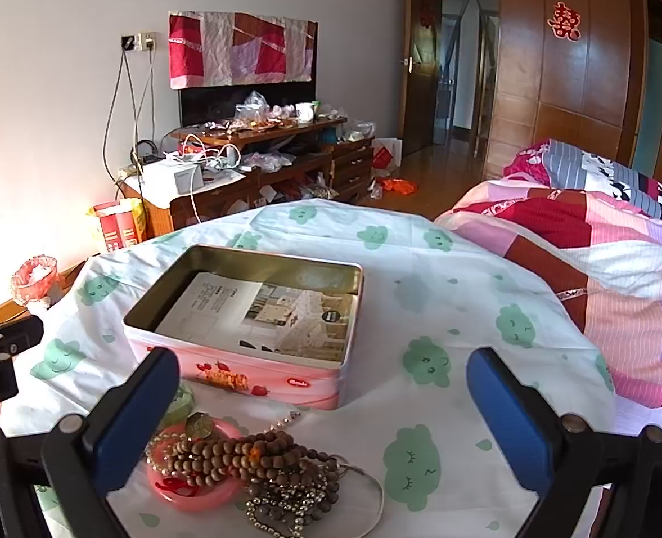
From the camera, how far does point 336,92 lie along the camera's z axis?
2187 millimetres

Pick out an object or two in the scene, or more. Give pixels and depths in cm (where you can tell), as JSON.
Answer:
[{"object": "tin", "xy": [246, 368], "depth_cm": 24.5}, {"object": "bed", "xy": [640, 283]}]

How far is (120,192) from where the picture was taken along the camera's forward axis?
1.32 meters

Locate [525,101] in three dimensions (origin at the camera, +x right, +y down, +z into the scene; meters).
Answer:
(1.635, -1.367, 2.288)

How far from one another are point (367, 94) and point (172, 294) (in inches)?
102.93

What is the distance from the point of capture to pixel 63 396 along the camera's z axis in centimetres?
21.3

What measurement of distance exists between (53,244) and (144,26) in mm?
1044

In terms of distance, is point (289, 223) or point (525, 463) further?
point (289, 223)

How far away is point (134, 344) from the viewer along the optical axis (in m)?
0.26

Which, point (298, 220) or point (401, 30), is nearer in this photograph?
point (298, 220)

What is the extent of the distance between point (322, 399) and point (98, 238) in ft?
4.40

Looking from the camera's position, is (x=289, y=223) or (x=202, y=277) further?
(x=289, y=223)

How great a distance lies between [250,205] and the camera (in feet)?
4.79

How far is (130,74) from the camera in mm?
1124

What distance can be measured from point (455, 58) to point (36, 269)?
16.003ft

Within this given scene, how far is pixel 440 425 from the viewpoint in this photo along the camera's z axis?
0.24m

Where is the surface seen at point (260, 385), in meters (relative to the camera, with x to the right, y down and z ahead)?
(-0.054, 0.090, 0.252)

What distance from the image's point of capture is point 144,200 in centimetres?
123.5
